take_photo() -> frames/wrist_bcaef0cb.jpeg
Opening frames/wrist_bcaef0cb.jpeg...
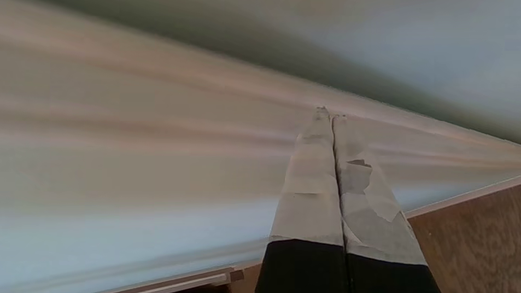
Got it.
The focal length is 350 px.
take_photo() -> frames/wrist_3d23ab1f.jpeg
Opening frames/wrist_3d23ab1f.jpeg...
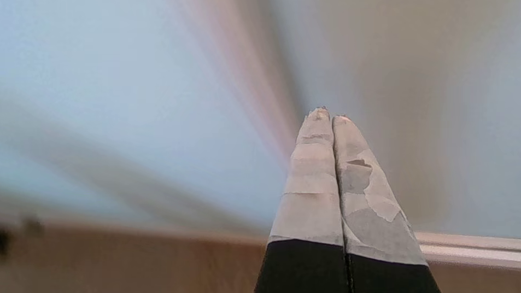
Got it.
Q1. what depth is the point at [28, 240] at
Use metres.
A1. 1.125 meters.

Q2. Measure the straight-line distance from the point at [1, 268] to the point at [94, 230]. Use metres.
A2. Close to 0.286 meters.

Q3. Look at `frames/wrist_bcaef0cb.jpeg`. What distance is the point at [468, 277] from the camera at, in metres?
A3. Close to 0.743 meters.

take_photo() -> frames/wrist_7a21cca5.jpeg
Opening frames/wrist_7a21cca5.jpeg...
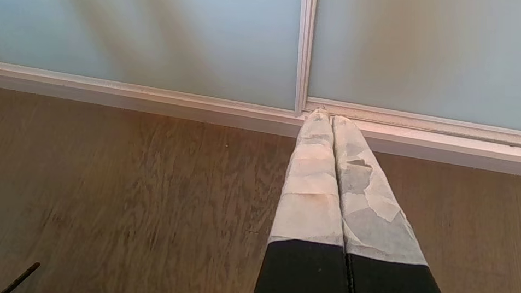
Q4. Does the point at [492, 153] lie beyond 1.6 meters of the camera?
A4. No

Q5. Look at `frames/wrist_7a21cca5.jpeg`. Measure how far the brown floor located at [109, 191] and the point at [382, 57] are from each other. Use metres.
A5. ~0.609 meters

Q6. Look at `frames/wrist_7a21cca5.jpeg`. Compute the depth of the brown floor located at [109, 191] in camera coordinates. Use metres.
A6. It's 0.776 meters away.

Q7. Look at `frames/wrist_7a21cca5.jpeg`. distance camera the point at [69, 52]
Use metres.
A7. Roughly 0.720 meters.

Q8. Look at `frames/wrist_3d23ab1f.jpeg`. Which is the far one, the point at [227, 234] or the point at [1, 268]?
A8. The point at [1, 268] lies farther out.

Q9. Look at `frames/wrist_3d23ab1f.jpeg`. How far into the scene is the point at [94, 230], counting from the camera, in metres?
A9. I'd say 1.095 meters.

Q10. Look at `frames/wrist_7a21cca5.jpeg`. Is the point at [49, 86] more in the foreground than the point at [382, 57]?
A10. No

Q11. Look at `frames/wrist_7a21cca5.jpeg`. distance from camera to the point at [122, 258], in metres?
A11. Somewhere near 0.716 meters.

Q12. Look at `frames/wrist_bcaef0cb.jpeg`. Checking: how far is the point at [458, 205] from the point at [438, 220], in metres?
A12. About 0.061 meters apart.

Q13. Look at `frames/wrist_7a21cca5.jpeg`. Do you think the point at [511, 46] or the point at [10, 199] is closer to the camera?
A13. The point at [511, 46] is nearer the lens.

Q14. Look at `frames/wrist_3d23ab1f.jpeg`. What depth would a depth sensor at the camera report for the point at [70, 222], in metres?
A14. About 1.062 meters from the camera.

